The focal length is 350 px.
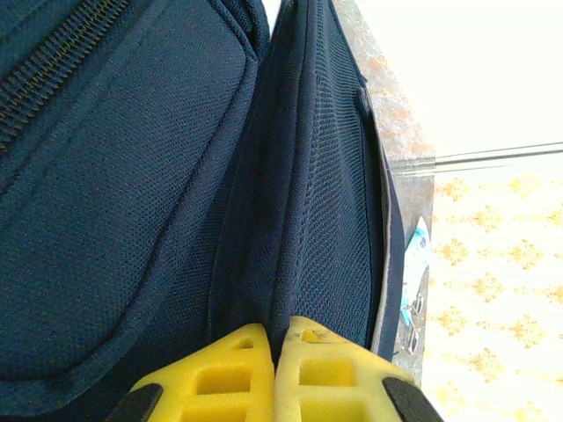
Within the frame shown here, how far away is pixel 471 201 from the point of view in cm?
74.4

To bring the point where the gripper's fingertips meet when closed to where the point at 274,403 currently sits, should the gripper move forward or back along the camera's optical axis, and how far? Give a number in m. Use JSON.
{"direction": "back", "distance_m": 0.037}

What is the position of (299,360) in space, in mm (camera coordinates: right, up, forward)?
(4, -30, 69)

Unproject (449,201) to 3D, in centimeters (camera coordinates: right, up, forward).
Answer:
(38.6, 2.3, 77.2)

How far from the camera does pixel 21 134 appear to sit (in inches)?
3.39

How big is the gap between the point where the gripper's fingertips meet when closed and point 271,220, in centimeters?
3.4

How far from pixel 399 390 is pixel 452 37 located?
0.541 metres

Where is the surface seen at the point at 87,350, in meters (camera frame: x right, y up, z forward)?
(-0.052, -0.038, 0.094)

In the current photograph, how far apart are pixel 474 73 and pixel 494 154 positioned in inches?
10.23

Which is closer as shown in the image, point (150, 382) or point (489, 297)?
point (150, 382)

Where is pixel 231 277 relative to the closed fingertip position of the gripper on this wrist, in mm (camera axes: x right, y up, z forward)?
(-17, 12, 26)

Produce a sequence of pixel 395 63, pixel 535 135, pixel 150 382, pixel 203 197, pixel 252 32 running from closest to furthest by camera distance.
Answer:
pixel 150 382, pixel 203 197, pixel 252 32, pixel 395 63, pixel 535 135

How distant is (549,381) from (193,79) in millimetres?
765

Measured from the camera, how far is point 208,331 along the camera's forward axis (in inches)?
4.76

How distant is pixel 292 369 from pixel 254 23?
0.459ft

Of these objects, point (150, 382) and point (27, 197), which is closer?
point (150, 382)

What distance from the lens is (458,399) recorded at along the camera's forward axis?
655mm

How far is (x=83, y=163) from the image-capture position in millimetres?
95

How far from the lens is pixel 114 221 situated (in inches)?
3.94

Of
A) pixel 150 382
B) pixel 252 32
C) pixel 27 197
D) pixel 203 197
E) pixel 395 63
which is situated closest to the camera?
pixel 150 382

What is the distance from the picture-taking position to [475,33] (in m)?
0.461

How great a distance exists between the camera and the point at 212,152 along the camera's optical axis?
0.127 metres

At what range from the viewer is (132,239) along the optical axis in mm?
103

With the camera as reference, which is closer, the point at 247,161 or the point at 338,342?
the point at 338,342

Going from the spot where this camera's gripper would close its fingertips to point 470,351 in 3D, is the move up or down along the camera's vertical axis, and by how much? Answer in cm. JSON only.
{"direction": "down", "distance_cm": 23.7}

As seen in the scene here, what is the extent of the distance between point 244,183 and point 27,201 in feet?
0.218

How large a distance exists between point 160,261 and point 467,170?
0.807 m
